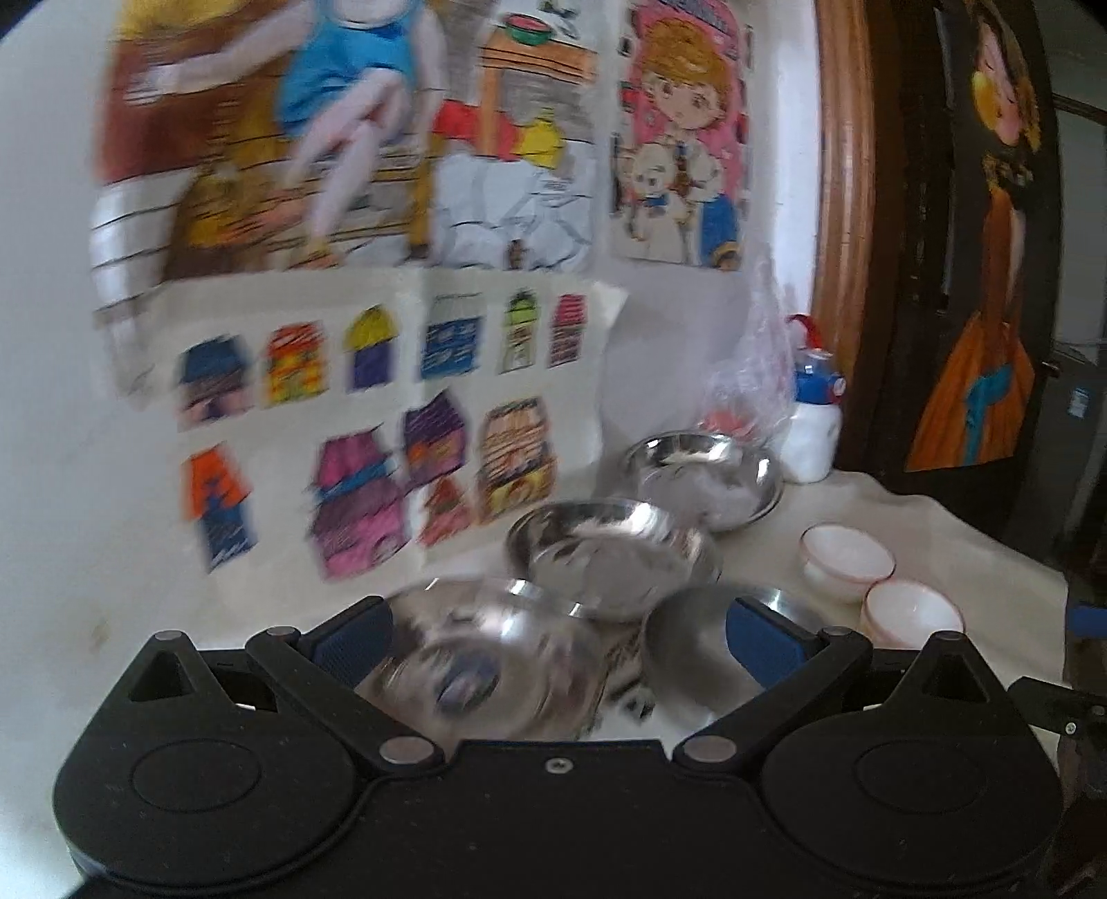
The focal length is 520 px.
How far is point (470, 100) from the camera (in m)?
0.30
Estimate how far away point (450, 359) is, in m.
0.37
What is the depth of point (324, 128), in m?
0.24
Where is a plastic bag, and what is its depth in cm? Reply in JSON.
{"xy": [747, 401], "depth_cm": 55.7}
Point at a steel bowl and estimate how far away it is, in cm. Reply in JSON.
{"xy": [613, 557], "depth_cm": 42.3}
